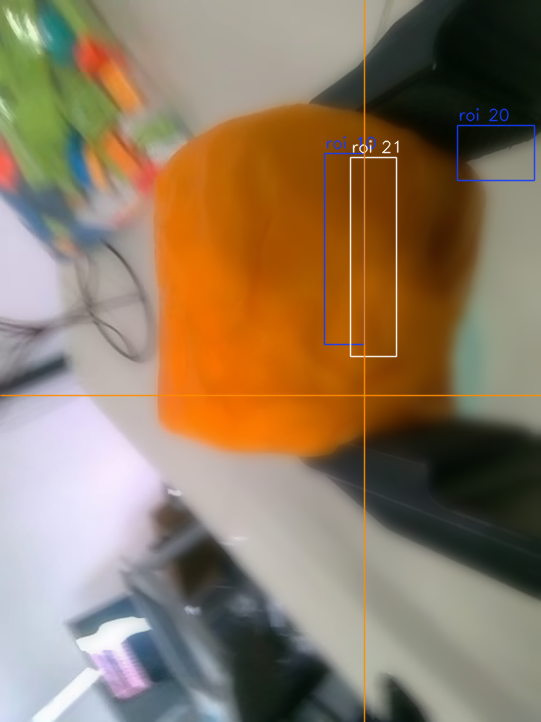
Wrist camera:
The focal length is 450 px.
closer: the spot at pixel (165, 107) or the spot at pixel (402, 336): The spot at pixel (402, 336).
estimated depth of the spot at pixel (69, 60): 319 mm.
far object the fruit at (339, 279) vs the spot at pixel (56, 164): The spot at pixel (56, 164).
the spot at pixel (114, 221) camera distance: 392 mm.
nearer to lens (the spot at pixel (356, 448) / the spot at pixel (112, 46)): The spot at pixel (356, 448).
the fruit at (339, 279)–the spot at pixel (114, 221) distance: 383 mm.
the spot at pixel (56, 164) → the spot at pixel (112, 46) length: 97 mm.
